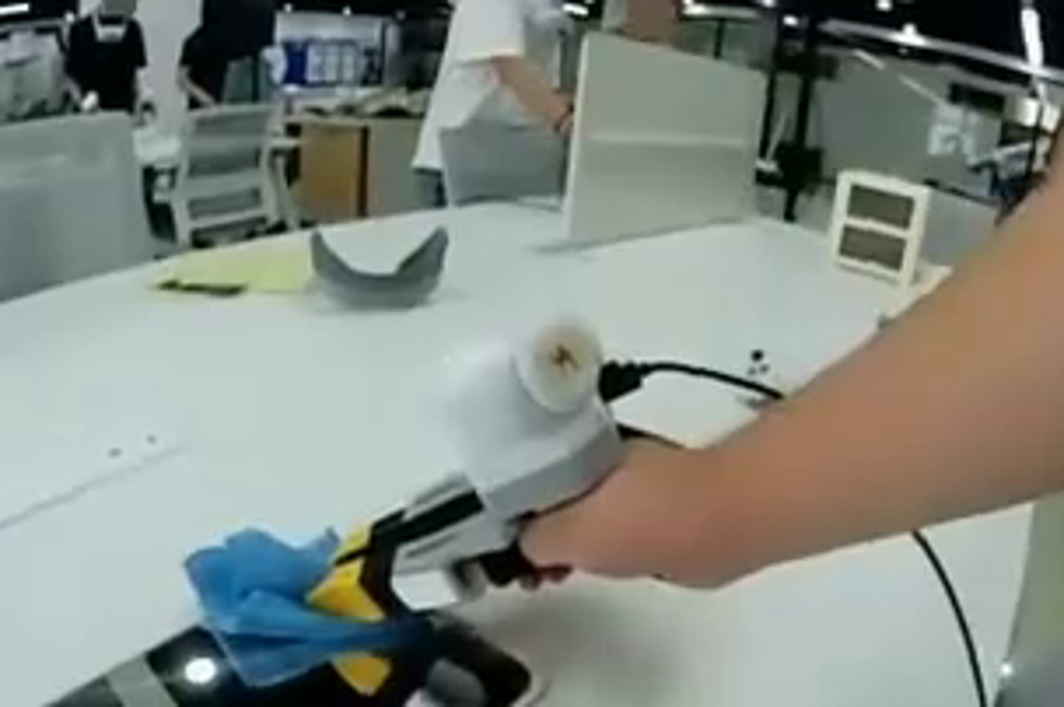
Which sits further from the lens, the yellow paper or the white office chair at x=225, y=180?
the white office chair
